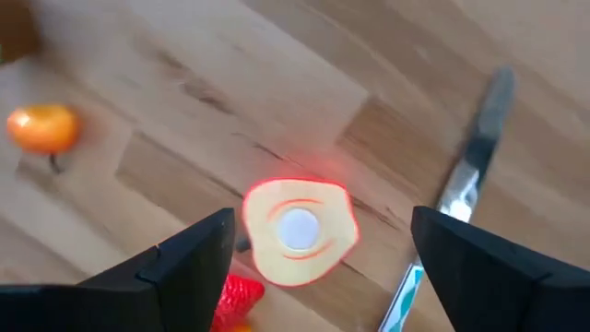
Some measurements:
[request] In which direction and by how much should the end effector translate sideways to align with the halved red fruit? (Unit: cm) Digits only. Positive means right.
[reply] -1.1
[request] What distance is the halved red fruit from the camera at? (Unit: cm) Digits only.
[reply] 14.0
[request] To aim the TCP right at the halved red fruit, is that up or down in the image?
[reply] down
